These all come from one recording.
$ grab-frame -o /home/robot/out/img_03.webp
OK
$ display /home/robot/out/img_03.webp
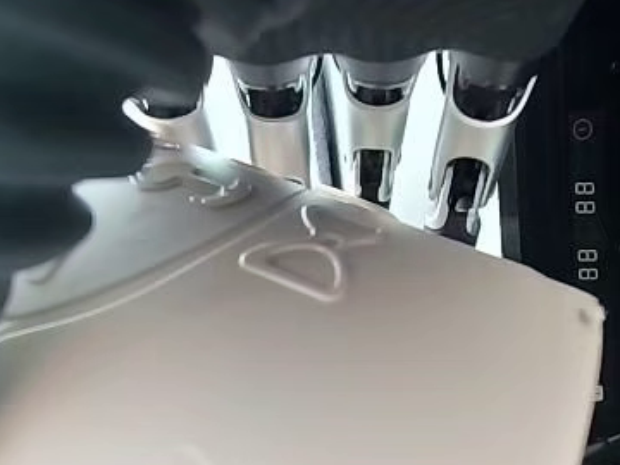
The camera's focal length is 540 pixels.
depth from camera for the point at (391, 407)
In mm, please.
78
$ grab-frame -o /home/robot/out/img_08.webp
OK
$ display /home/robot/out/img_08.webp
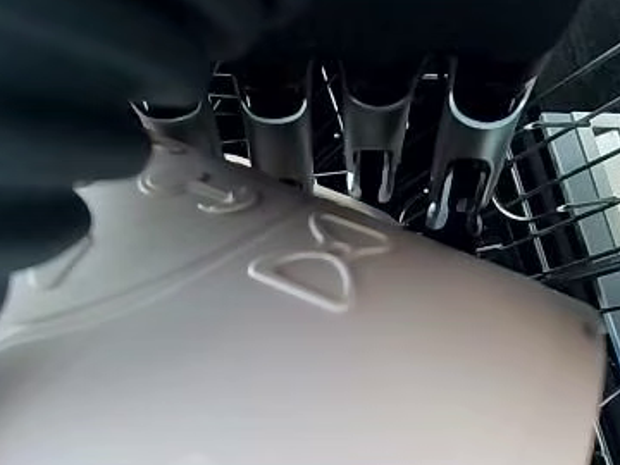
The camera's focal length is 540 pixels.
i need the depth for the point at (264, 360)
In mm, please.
75
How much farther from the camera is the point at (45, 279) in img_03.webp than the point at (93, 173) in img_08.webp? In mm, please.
23
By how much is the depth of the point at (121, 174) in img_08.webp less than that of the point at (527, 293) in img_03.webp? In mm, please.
28
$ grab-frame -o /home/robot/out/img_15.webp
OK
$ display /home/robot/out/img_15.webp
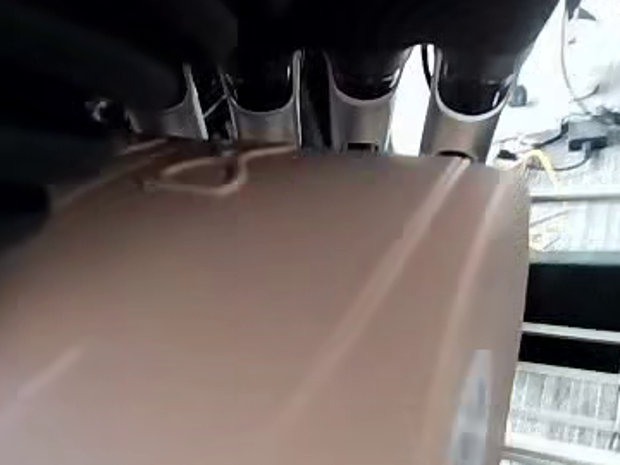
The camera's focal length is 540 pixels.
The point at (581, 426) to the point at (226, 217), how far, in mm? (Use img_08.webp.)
62
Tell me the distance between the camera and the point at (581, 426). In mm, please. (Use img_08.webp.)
75
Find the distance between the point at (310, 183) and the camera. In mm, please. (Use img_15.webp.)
76
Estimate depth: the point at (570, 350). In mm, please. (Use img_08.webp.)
83
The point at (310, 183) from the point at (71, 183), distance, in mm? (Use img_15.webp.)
34
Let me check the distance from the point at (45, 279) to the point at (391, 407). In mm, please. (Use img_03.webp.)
57
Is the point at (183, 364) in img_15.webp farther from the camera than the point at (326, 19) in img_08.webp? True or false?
False.
